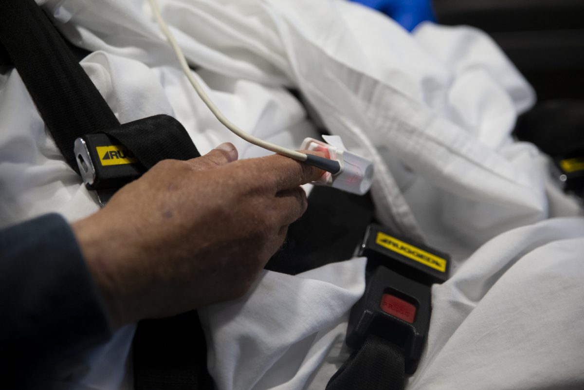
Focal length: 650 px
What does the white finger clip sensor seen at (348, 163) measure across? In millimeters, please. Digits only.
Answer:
27
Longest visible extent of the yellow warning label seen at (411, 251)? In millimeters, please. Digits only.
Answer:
52
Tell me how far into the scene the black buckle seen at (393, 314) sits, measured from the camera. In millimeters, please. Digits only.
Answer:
402
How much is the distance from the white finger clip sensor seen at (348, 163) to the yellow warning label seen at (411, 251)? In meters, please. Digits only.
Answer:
0.085
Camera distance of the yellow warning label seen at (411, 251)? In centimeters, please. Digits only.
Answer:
44.7
